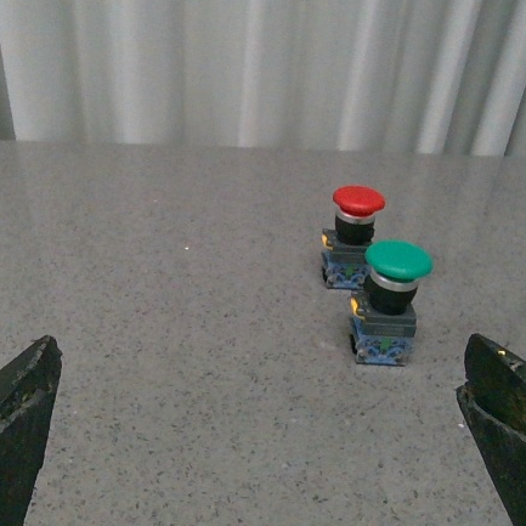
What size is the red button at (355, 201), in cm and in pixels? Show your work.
Real size: about 3.5 cm
Opposite edges: (334, 201), (384, 201)
Size in the image = 384 - 334 = 50 px
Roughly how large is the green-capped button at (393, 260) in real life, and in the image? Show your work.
Real size: about 3.5 cm
Opposite edges: (367, 260), (431, 260)
Size in the image = 431 - 367 = 64 px
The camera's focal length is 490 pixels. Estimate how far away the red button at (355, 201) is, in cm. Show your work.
Distance = focal length * real size / size in the image = 490 * 3.5 / 50 = 34.3 cm
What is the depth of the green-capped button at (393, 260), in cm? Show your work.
Distance = focal length * real size / size in the image = 490 * 3.5 / 64 = 26.8 cm
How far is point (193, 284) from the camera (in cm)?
37.7
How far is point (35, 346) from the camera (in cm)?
9.1
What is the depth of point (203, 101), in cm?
67.6
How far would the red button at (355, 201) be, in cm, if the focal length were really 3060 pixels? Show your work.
Distance = focal length * real size / size in the image = 3060 * 3.5 / 50 = 214.2 cm
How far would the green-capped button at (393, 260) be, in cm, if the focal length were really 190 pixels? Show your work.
Distance = focal length * real size / size in the image = 190 * 3.5 / 64 = 10.4 cm
